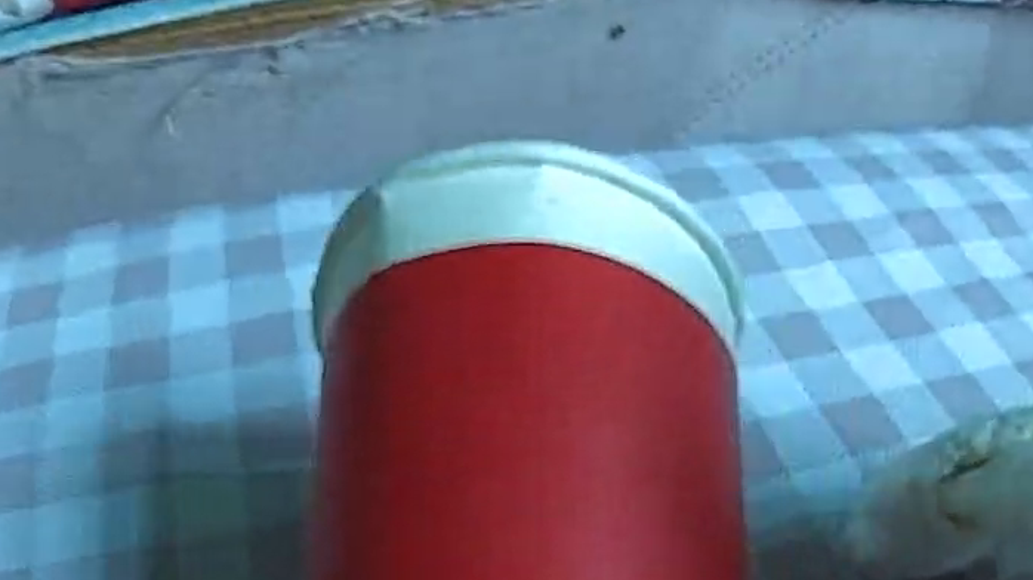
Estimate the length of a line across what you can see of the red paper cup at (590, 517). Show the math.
Actual span ~ 4.9 cm
Endpoints: (313, 517), (742, 517)
Apparent span = 742 - 313 = 429 px
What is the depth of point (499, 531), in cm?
8.9
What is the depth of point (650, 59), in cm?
29.2
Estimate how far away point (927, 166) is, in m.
0.249
